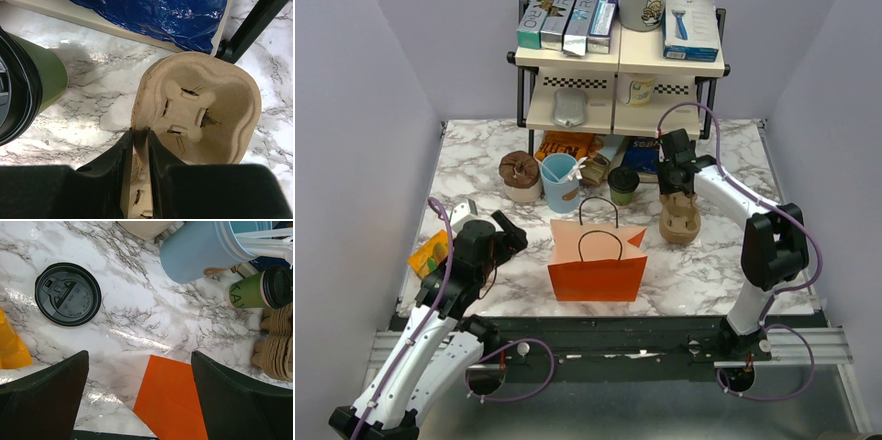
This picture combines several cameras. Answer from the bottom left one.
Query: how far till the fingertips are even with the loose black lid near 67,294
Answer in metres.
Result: 0.138
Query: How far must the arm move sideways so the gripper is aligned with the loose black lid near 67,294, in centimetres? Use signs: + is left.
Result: 11.5
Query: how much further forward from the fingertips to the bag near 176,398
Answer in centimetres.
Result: 0.6
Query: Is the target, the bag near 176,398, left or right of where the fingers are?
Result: right
